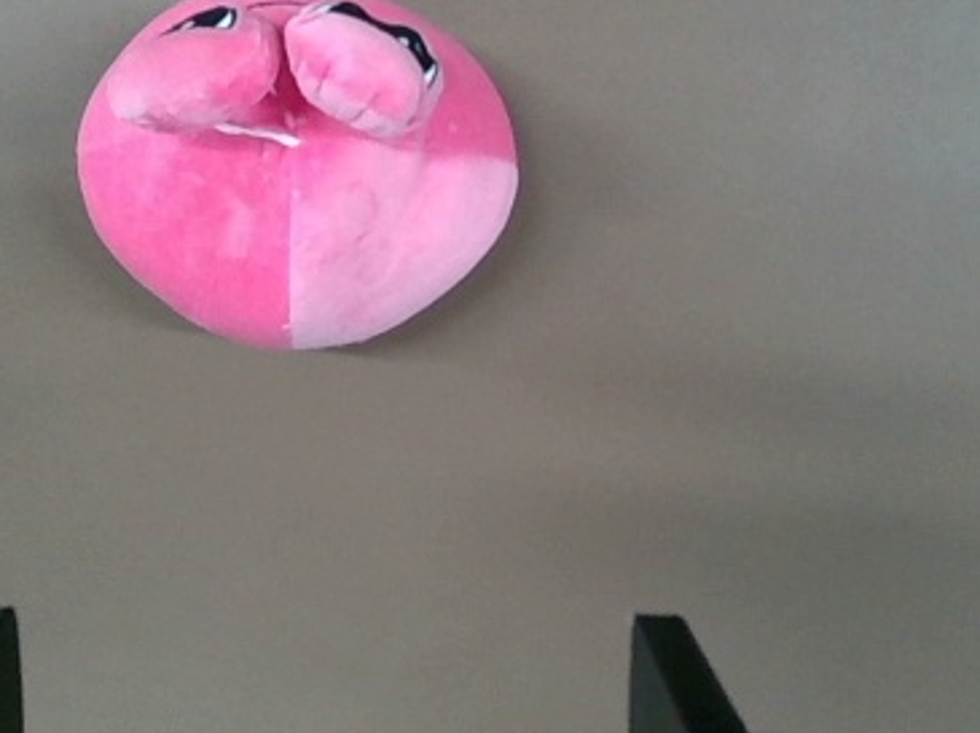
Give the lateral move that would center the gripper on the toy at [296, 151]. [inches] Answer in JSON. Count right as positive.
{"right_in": -1.1}

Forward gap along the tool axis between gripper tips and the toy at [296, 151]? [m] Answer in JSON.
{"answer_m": 0.225}

